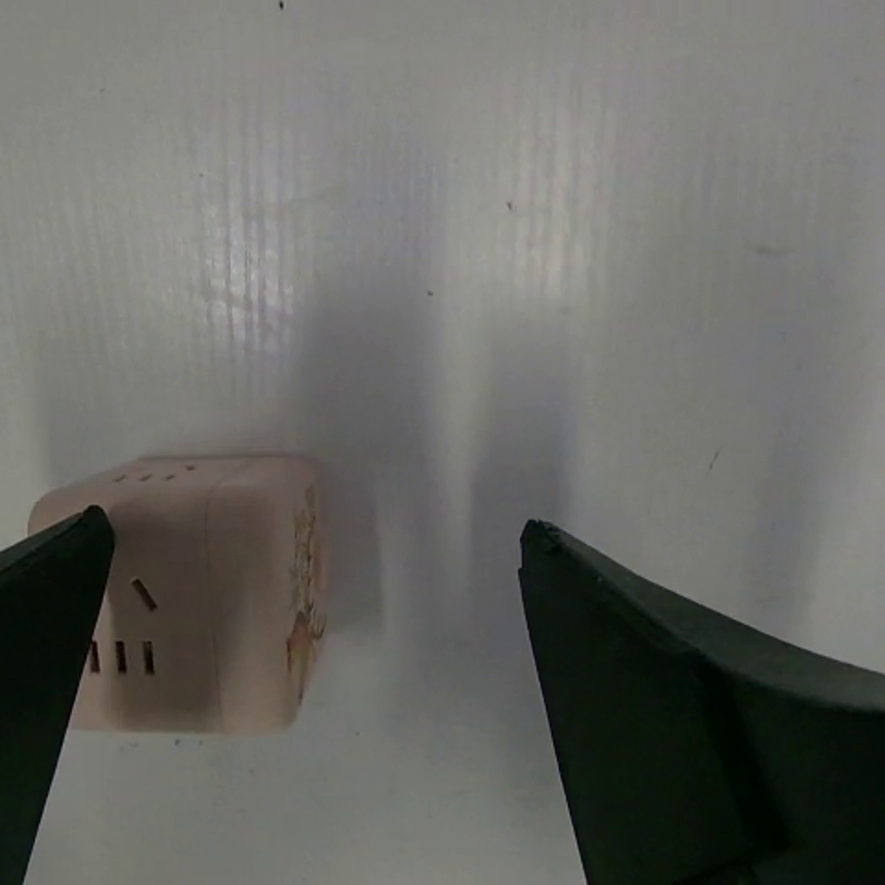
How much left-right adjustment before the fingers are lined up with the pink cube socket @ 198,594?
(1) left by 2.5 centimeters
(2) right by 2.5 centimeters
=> (1) left by 2.5 centimeters
